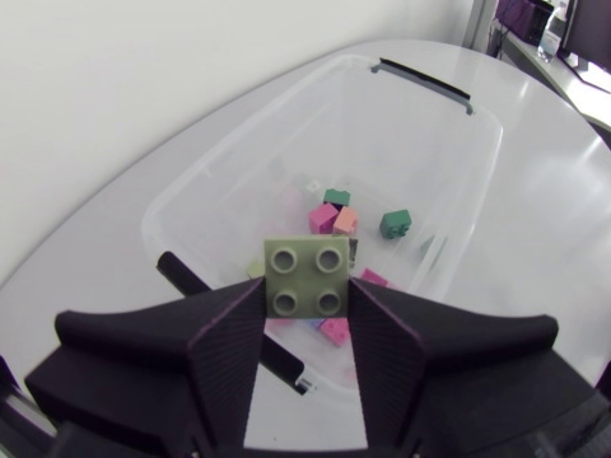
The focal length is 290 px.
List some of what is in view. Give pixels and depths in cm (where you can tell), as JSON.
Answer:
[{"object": "container", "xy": [470, 166]}, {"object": "light green duplo brick", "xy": [307, 276], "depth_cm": 10.8}]

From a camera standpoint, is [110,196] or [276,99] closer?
[276,99]

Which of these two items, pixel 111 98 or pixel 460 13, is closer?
pixel 111 98

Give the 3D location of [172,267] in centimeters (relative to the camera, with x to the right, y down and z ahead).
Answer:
(-7.7, 2.4, 15.4)

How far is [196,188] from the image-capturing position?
0.202 m

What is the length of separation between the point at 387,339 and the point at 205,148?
457 millimetres

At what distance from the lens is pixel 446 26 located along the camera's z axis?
93.4 cm

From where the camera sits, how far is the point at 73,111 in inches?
11.80

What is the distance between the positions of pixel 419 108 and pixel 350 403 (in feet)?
0.918

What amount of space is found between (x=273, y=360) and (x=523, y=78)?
0.965 m

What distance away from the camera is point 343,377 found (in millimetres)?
280

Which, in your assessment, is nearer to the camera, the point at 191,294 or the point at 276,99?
the point at 191,294

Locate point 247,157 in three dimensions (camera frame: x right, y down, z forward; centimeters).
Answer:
(-4.8, -5.9, 23.1)

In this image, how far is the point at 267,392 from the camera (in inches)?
10.82

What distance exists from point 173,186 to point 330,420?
10.69 inches

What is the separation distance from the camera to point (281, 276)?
0.108 metres

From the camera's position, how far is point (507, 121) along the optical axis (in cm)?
48.3

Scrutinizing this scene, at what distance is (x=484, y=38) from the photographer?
0.621 metres
